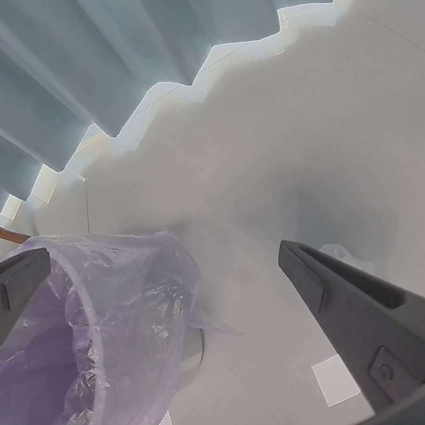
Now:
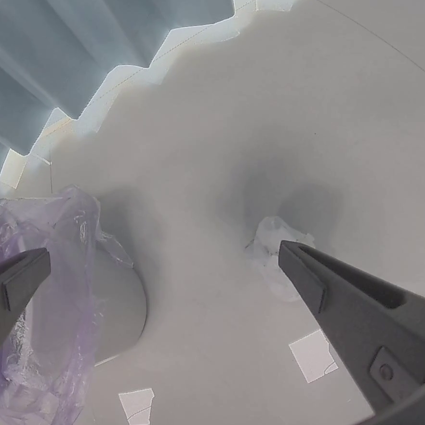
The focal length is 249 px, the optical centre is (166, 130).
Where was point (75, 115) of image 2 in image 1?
[114, 133]
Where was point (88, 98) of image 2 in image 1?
[127, 115]
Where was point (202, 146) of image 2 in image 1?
[250, 167]
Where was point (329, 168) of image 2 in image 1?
[384, 192]
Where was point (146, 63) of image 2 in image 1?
[189, 81]
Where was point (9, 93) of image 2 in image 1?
[46, 107]
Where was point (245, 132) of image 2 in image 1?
[296, 153]
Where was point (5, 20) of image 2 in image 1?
[44, 33]
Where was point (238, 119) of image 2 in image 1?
[287, 139]
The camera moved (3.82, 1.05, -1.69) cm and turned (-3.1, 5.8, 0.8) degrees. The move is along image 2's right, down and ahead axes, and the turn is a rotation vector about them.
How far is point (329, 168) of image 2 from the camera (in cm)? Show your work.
Match in image 1: (384, 192)
Lens distortion: too large to triangulate
Depth ≈ 33.4 cm
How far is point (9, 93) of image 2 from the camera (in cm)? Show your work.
Match in image 1: (46, 107)
Lens distortion: too large to triangulate
Depth ≈ 56.8 cm
